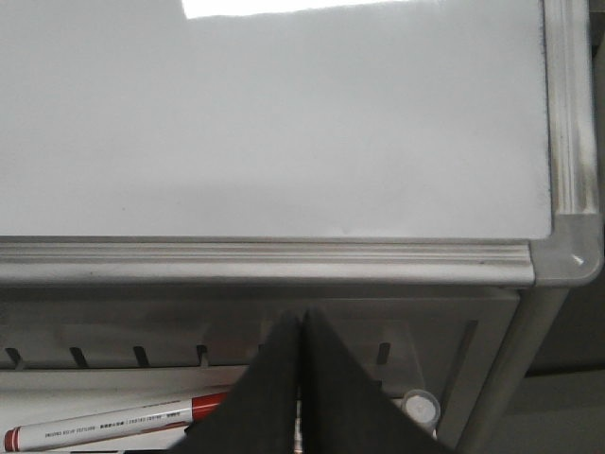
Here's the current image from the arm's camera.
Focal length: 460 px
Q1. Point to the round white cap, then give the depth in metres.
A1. column 418, row 408, 0.213 meters

